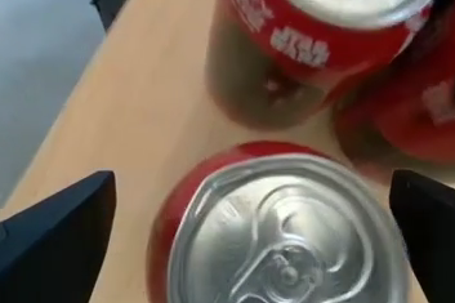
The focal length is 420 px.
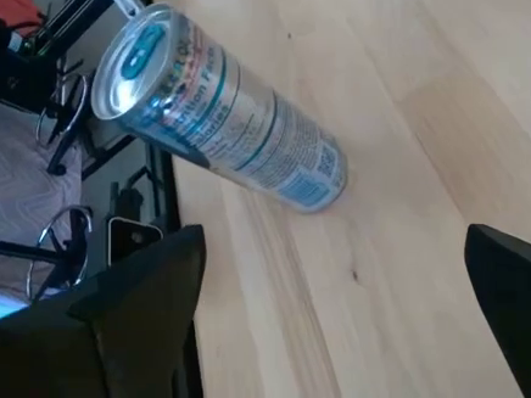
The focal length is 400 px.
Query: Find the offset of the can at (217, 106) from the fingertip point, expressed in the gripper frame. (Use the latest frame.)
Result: Should be 4.4 cm left, 2.6 cm up and 6.5 cm forward.
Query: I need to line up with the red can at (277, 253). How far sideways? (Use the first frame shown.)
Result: My estimate is 0.4 cm right.
